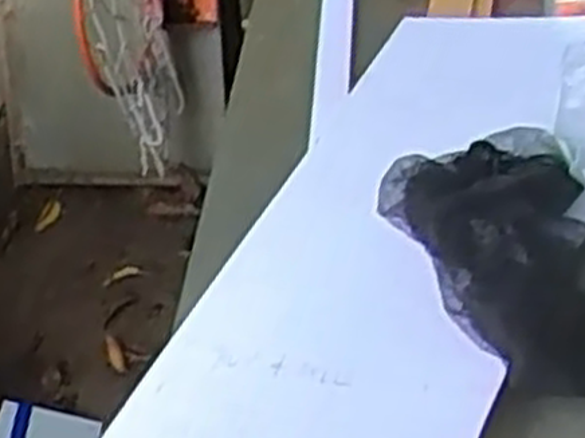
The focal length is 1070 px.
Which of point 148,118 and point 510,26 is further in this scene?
point 148,118

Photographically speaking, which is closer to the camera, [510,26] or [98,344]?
[510,26]

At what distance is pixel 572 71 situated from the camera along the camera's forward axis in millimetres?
702

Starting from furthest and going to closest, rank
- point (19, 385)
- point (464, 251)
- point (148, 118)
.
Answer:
point (148, 118) → point (19, 385) → point (464, 251)

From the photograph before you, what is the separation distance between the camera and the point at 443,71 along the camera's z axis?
0.861 m

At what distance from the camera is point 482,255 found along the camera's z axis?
24.19 inches

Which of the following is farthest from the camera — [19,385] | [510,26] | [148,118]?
[148,118]

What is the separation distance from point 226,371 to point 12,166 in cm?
164.4

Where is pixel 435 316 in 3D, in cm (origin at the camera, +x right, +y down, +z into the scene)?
(8.2, 5.6, 60.9)

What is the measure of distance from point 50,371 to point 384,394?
1260 millimetres

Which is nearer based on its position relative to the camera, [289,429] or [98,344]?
[289,429]

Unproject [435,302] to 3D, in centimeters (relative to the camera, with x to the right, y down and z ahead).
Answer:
(8.3, 4.8, 61.5)

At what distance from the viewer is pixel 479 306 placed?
590 millimetres

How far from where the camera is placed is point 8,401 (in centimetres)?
162.5

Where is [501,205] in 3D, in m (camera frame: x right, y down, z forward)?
(0.122, -0.008, 0.621)

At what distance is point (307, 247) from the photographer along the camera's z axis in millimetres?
699

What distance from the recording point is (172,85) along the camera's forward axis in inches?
81.06

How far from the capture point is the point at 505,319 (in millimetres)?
576

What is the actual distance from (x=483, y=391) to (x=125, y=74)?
138.3 cm

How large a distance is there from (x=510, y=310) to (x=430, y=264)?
0.077 m

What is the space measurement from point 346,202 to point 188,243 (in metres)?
1.337

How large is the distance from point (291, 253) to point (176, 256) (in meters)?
1.338

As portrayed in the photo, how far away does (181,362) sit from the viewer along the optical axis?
634 mm
